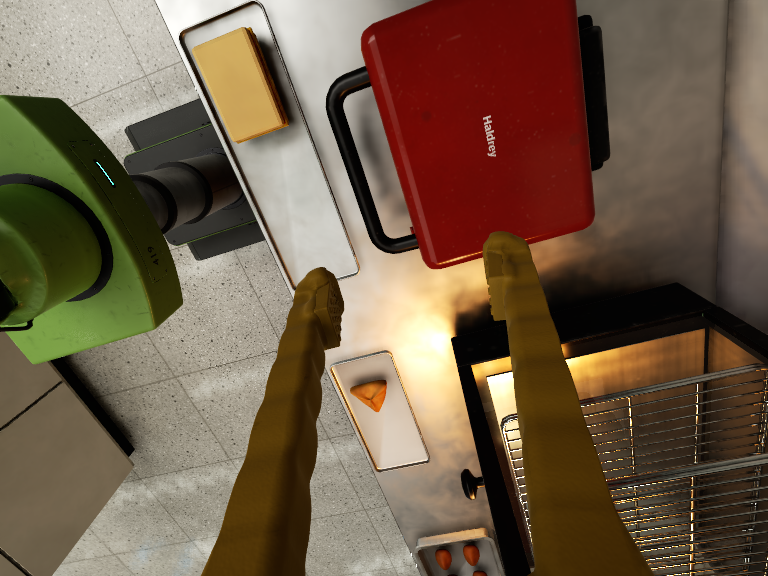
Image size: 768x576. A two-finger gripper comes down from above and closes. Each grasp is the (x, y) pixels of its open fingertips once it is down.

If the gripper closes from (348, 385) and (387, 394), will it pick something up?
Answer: Yes

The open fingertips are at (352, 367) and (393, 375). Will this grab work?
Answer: No

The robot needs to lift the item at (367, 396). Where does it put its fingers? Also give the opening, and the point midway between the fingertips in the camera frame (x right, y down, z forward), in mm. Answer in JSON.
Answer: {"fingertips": [[348, 390], [391, 385]], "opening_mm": 84, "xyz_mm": [-28, 195, 731]}

